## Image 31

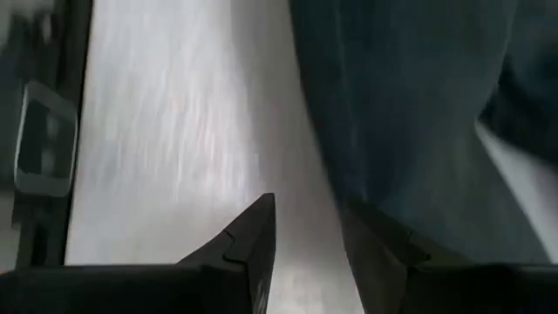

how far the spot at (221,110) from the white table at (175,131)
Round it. 3 centimeters
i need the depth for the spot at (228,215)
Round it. 18 centimeters
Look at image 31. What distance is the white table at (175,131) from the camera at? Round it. 18 centimeters
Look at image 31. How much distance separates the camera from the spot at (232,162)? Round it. 19 centimeters
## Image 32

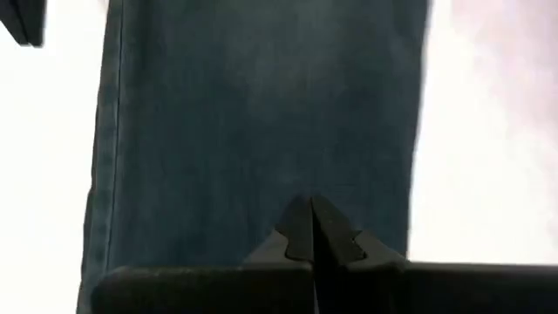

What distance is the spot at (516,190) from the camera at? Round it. 20 centimeters
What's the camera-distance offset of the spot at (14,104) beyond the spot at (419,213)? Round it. 4 centimeters
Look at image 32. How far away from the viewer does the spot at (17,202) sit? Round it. 24 centimeters
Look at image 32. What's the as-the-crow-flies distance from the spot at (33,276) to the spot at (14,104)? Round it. 15 centimeters
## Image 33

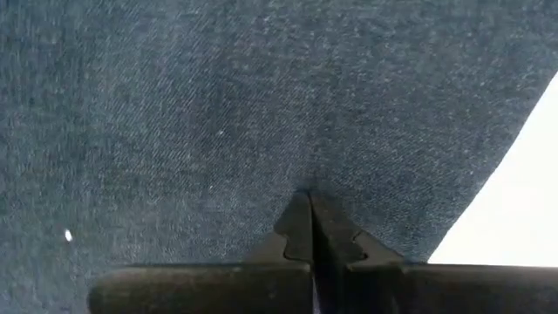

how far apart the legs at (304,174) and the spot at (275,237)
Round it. 4 centimeters
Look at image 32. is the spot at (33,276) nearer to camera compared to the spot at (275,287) no
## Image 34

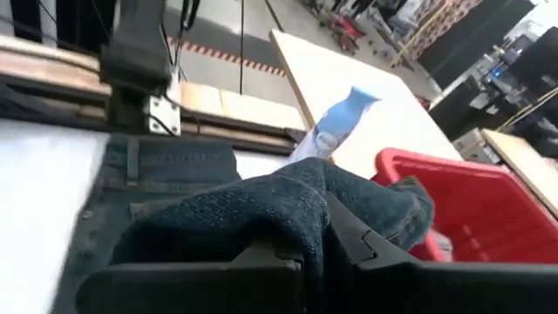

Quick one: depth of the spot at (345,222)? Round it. 8 centimeters
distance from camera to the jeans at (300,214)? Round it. 8 centimeters
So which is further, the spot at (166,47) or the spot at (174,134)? the spot at (174,134)
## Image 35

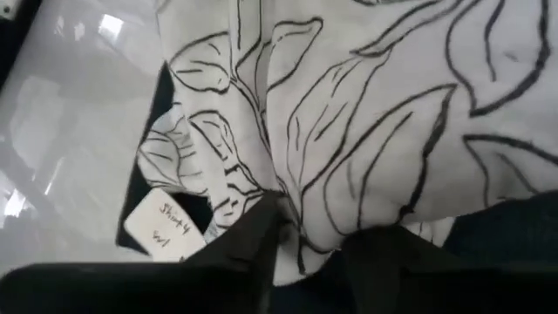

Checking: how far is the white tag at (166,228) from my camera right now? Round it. 18 centimeters
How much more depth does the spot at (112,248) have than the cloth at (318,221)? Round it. 19 centimeters
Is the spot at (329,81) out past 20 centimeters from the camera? no
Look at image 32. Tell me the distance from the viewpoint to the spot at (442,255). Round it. 20 centimeters
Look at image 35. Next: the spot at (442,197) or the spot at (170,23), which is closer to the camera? the spot at (442,197)
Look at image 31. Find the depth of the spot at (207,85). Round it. 20 centimeters
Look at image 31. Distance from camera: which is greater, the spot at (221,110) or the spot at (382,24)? the spot at (221,110)
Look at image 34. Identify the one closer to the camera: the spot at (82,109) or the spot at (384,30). the spot at (82,109)
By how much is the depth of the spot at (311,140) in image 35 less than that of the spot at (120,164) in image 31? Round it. 8 centimeters
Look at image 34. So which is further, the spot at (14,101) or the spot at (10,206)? the spot at (14,101)
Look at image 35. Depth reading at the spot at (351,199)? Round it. 8 centimeters
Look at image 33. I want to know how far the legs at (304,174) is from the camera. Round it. 11 centimeters
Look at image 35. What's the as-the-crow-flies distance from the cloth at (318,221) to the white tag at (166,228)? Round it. 13 centimeters
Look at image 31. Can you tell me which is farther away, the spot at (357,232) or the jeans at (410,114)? the jeans at (410,114)
